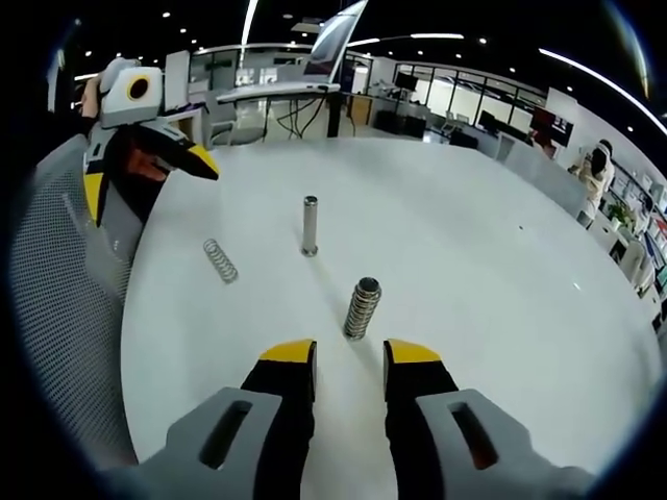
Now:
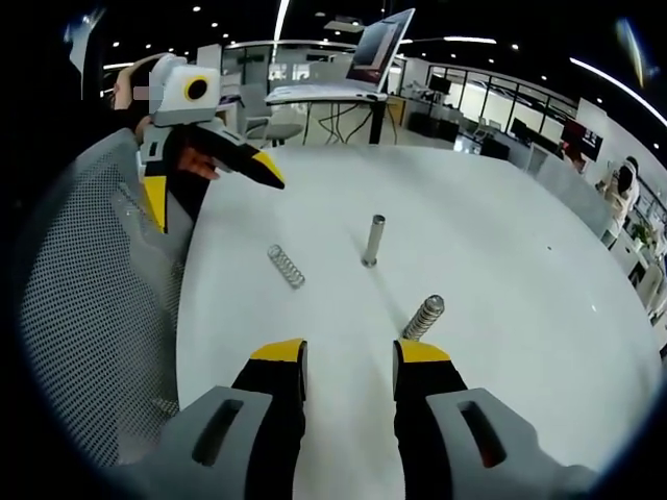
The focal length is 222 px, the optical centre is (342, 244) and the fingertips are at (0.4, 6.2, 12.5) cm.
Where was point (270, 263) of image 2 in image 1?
[206, 259]
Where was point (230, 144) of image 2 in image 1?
[170, 140]
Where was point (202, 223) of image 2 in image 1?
[151, 224]
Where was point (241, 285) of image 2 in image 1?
[178, 283]
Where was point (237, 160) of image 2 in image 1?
[175, 156]
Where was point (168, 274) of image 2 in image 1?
[119, 277]
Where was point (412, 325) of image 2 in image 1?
[350, 317]
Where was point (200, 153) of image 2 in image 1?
[146, 154]
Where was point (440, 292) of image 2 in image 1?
[379, 277]
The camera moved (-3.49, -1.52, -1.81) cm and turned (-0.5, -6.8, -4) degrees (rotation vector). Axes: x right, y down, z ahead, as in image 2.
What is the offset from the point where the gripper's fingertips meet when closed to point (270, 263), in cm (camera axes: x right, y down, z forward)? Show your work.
Same point in image 1: (206, 259)
Lens distortion: too large to triangulate
Estimated depth ≈ 21.9 cm
Right of the camera ≈ -7.5 cm
Down from the camera ≈ 2.0 cm
Offset = (right, down, depth) - fingertips = (-7.5, 2.0, 21.9) - (0.4, 6.2, 12.5) = (-7.9, -4.2, 9.4) cm
Would closing now pinch that exact spot? no
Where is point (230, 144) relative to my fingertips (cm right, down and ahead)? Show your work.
Same point in image 1: (170, 140)
Lens distortion: too large to triangulate
Estimated depth ≈ 19.7 cm
Right of the camera ≈ -11.9 cm
Down from the camera ≈ -10.7 cm
Offset = (right, down, depth) - fingertips = (-11.9, -10.7, 19.7) - (0.4, 6.2, 12.5) = (-12.3, -16.9, 7.2) cm
Would closing now pinch that exact spot? no
